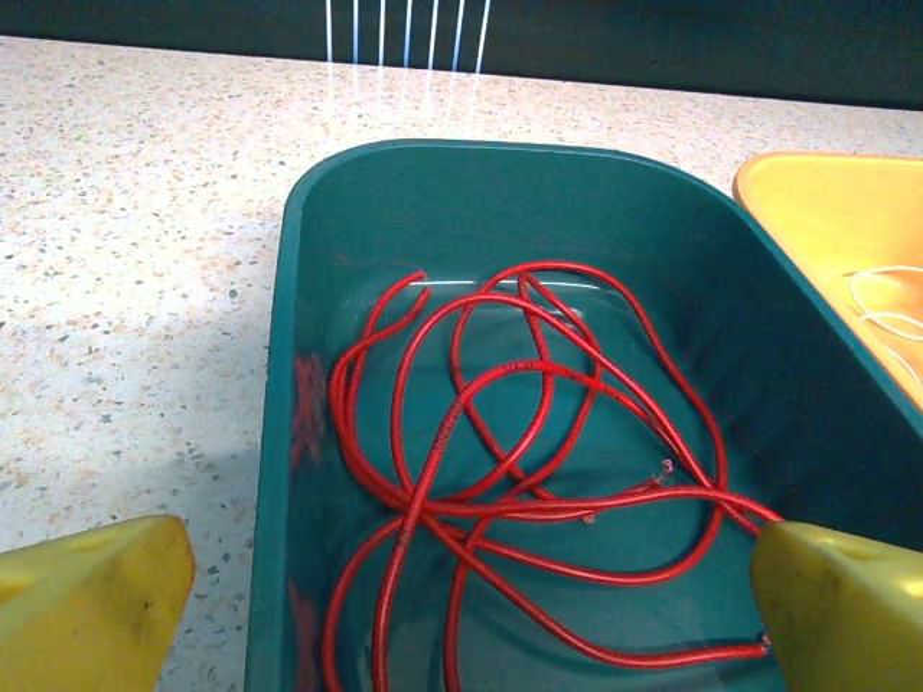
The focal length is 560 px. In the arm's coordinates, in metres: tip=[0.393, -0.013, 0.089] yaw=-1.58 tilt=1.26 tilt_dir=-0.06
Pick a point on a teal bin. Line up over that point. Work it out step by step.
Teal bin: at (822, 431)
Going straight down, the gripper lands at: (426, 673)
Error right in the image ≈ 0.114 m
Error up in the image ≈ 0.061 m
Image right, in the arm's axes = (cos(yaw), sin(yaw)) = (cos(-1.58), sin(-1.58)) = (-0.009, -1.000)
Image up, in the arm's axes = (-sin(yaw), cos(yaw)) = (1.000, -0.009)
Move = error right × image right + error up × image up = 0.114 × (-0.009, -1.000) + 0.061 × (1.000, -0.009) = (0.060, -0.115) m
Goal = tip + move = (0.393, -0.013) + (0.060, -0.115) = (0.453, -0.128) m
Distance to move = √(0.060² + (-0.115)²) = 0.130 m
Lined up before moving (within 0.02 m)? 0.130 ≥ 0.02, so no
